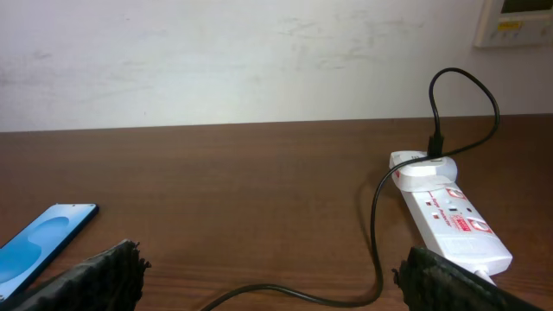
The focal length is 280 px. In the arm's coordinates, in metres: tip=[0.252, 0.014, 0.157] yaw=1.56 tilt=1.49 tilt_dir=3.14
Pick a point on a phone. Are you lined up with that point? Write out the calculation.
Phone: at (29, 251)
Spot straight below the gripper: below the picture
Offset right in the picture ≈ -0.300 m
Offset up in the picture ≈ 0.158 m
Picture right, in the arm's axes = (cos(yaw), sin(yaw)) = (cos(1.56), sin(1.56)) = (0.011, 1.000)
Picture up, in the arm's axes = (-sin(yaw), cos(yaw)) = (-1.000, 0.011)
Move = offset right · picture right + offset up · picture up = -0.300 · (0.011, 1.000) + 0.158 · (-1.000, 0.011) = (-0.161, -0.298) m
New position = tip + move = (0.252, 0.014) + (-0.161, -0.298) = (0.091, -0.284) m
Distance to move = √((-0.161)² + (-0.298)²) = 0.339 m
Lined up (within 0.02 m)? 0.339 ≥ 0.02, so no
